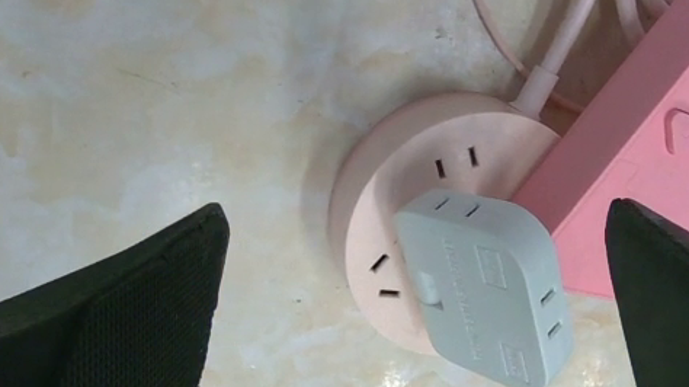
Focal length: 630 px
Which way along the left-right axis of the frame is the hand from the round pale-pink socket?
(A) left (B) right
B
To land on the grey plug adapter, should the round pale-pink socket move up or down on screen?
(A) down (B) up
A
In this image, should the gripper shift left or right to widen the gap between itself and the grey plug adapter?
(A) left (B) right
A
